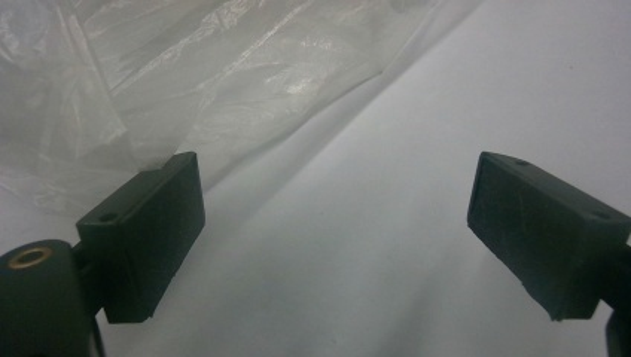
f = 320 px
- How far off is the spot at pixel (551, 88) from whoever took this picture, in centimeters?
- Maybe 16.8 centimeters.
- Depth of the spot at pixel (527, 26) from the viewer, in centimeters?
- That's 20.7 centimeters.
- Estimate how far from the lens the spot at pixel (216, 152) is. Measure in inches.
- 5.8 inches.
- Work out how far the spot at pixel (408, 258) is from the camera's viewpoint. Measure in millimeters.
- 113 millimeters or so.
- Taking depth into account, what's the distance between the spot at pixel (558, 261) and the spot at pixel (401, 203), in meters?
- About 0.063 meters, straight-line.
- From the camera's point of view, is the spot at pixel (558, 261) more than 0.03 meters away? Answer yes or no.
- yes
